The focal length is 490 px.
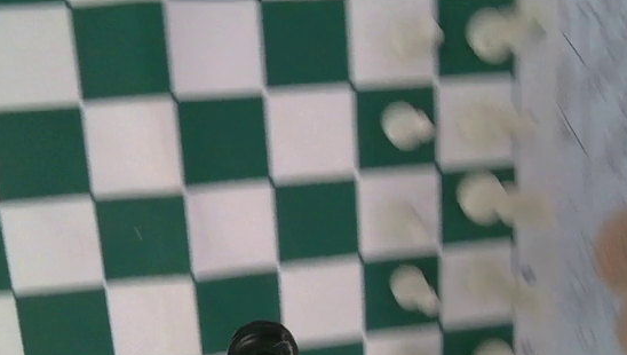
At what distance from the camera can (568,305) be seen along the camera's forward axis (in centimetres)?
24.5

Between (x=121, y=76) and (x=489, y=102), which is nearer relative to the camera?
(x=121, y=76)

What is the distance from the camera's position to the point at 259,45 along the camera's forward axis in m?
0.201

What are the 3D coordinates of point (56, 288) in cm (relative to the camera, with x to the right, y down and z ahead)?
(-10.6, 4.5, 19.0)

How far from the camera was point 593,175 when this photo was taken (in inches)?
9.52

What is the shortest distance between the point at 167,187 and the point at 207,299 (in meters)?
0.051

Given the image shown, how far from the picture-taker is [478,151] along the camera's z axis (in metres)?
0.227

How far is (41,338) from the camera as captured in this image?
0.190 metres

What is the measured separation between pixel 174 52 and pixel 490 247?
16.3 cm

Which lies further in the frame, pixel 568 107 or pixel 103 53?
pixel 568 107

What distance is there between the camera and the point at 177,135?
7.73 inches

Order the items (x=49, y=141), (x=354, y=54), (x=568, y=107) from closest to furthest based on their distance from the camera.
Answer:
1. (x=49, y=141)
2. (x=354, y=54)
3. (x=568, y=107)

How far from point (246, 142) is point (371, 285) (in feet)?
0.277

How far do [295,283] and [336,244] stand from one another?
0.025 meters

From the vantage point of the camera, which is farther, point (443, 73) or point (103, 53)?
point (443, 73)

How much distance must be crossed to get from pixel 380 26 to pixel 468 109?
53 millimetres

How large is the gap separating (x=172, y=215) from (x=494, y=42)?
15.5 cm

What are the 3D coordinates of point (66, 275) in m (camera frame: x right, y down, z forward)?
(-0.102, 0.040, 0.191)

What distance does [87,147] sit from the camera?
0.189 metres

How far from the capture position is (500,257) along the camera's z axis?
0.234 meters

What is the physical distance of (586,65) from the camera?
236mm

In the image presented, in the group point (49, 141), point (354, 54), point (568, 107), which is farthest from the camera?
point (568, 107)

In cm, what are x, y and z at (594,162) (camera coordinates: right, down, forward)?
(12.9, -0.7, 24.1)
